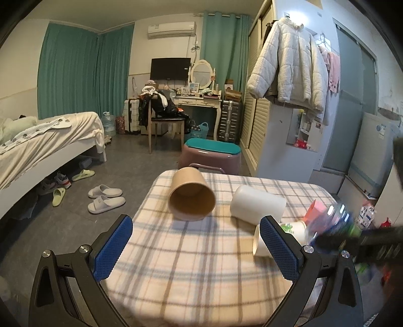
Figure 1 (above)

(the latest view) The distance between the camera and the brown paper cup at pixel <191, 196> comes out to 34.7 centimeters.
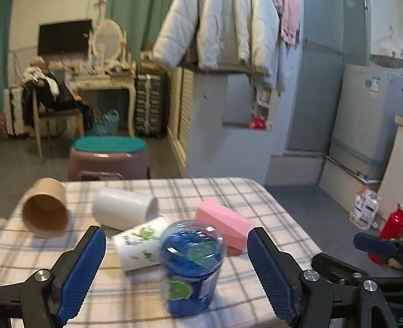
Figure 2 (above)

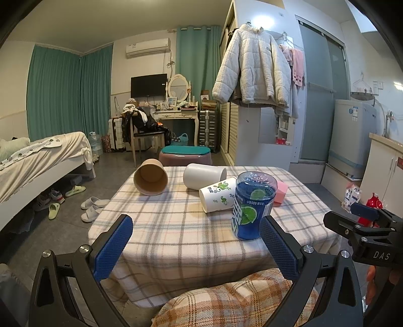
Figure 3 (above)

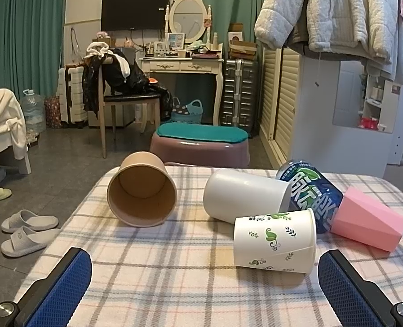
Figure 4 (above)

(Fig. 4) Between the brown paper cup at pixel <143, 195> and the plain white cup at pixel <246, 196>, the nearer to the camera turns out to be the plain white cup.
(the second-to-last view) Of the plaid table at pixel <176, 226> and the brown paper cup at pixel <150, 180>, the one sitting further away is the brown paper cup.
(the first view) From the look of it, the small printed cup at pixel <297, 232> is 19.5 centimeters from the camera.
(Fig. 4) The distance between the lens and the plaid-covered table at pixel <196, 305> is 23.4 centimeters.
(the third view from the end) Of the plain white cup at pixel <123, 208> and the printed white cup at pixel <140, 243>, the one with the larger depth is the plain white cup.
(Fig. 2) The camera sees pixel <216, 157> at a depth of 148.8 centimeters.
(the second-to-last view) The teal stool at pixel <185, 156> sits 89.3 centimeters from the camera.
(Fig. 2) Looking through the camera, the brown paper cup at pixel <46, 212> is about 35.8 centimeters away.
